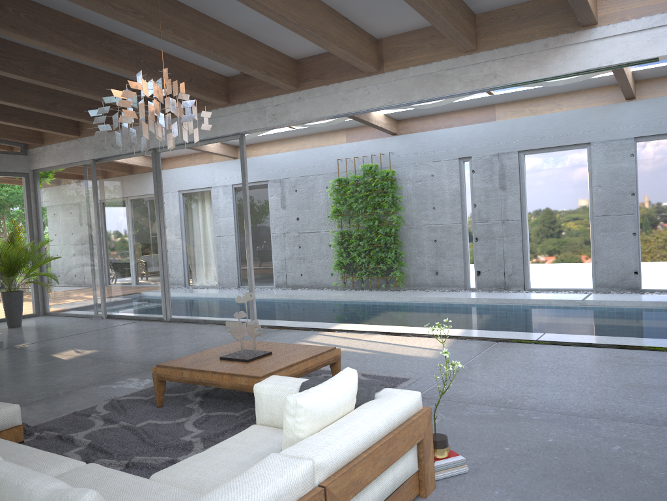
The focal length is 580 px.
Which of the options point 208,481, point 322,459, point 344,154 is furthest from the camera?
point 344,154

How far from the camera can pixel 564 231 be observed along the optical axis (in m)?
9.93

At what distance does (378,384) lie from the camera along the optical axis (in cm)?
293

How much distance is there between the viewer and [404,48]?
6.59 m

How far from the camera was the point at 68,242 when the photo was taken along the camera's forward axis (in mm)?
10406

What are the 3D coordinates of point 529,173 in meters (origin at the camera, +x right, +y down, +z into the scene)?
(3.45, -1.35, 10.18)

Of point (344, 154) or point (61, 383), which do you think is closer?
point (61, 383)

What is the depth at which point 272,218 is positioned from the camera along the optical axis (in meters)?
13.2

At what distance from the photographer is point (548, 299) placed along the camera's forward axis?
915 cm

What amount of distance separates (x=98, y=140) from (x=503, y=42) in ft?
22.1

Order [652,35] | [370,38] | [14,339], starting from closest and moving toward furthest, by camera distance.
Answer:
1. [652,35]
2. [370,38]
3. [14,339]

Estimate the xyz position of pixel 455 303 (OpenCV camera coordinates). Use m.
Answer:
(2.07, 0.90, 9.77)

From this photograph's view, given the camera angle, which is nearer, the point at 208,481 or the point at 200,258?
the point at 208,481

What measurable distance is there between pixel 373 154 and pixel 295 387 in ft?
29.4

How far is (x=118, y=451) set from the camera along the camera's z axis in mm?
3681

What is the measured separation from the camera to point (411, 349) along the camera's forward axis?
20.2 ft

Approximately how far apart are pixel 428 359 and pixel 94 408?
306 cm

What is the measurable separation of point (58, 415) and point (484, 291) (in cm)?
780

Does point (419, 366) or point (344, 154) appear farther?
point (344, 154)

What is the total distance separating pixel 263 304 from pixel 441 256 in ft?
11.6

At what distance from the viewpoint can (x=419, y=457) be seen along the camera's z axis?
2.84 m

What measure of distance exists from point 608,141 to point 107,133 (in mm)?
8182

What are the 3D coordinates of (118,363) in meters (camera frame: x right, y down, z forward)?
(-2.36, 1.23, 6.34)
